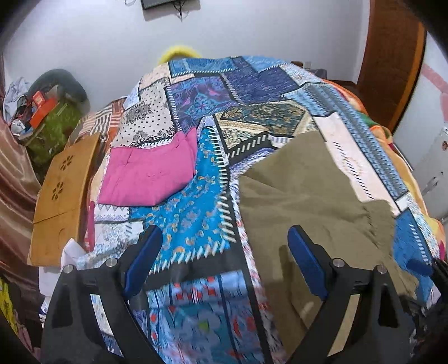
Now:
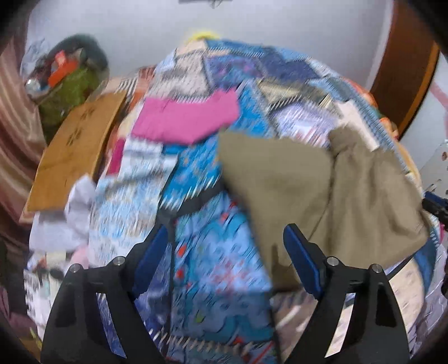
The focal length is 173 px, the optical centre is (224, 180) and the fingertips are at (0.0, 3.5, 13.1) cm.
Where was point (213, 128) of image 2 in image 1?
[173, 184]
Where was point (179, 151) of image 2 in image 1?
[143, 216]
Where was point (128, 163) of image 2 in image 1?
[100, 235]
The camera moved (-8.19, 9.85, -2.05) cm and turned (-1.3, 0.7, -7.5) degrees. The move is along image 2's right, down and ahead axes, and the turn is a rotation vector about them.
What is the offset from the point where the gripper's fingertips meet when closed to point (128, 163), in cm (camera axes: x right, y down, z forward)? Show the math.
In image 1: (100, 235)
Lens distortion: too large to triangulate
Depth ~ 28.4 cm
Right of the camera ~ -17.9 cm
Down from the camera ~ -3.1 cm
From the fingertips = (right, down, depth) - fingertips = (-17.9, -3.1, 28.4) - (0.0, 3.5, 13.1) = (-17.9, -6.6, 15.3) cm
Between the fingers? no
